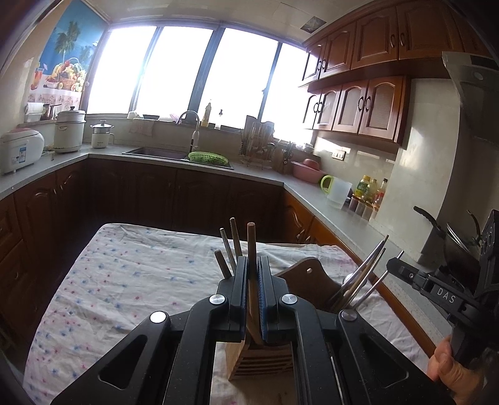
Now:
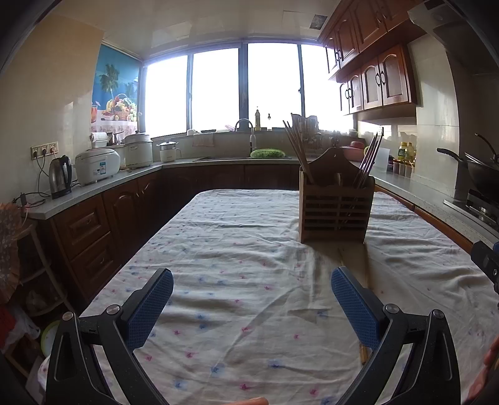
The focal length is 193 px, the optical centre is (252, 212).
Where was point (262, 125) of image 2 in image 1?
[211, 120]
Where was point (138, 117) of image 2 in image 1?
[83, 87]
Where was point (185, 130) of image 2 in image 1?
[126, 111]
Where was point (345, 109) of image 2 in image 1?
[307, 123]
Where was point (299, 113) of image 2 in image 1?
[256, 115]
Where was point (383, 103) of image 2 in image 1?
[358, 131]
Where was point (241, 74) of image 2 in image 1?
[205, 60]
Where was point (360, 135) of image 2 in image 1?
[316, 152]
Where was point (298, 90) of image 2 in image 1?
[262, 91]
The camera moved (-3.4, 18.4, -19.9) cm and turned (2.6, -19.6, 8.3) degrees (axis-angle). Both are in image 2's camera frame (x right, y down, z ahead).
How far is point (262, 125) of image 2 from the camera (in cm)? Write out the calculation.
Same point in image 1: (211, 120)
Lens distortion: too large to triangulate
Depth ~ 190.2 cm
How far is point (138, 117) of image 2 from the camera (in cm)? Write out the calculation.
Same point in image 1: (83, 87)
Lens distortion: too large to triangulate
Depth ~ 189.5 cm
